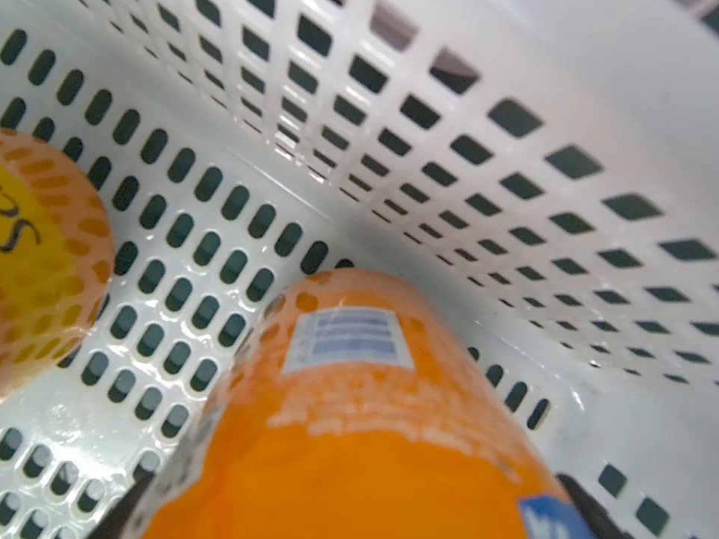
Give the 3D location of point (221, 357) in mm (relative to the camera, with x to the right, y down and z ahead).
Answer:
(-43, 25, 158)

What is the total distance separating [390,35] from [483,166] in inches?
0.98

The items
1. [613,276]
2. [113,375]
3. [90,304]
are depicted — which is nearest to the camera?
[613,276]

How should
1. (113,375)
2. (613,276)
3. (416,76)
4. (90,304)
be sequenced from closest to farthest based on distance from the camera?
(416,76) < (613,276) < (90,304) < (113,375)

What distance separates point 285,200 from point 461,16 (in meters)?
0.10

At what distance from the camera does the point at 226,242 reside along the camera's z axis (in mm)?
154

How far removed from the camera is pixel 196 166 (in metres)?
0.15

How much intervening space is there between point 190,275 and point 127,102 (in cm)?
5.2

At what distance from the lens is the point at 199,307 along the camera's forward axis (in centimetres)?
15.9

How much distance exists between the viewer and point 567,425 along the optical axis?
0.556 ft

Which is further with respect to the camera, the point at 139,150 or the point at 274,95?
the point at 139,150

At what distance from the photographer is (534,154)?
2.77 inches

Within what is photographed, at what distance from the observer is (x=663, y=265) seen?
0.08 m

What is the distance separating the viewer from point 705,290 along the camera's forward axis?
0.265ft

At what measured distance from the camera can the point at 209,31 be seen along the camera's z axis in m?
0.10

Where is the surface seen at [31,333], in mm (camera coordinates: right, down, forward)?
(-70, 12, 106)

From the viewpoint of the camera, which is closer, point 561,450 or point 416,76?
point 416,76

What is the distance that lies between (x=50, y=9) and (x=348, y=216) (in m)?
0.10

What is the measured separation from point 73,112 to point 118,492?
11.0cm

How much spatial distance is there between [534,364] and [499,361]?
0.01 metres

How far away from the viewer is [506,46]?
56 millimetres

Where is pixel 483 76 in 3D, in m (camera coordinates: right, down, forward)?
(0.016, -0.023, 0.063)

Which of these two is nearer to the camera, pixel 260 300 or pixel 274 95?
pixel 274 95
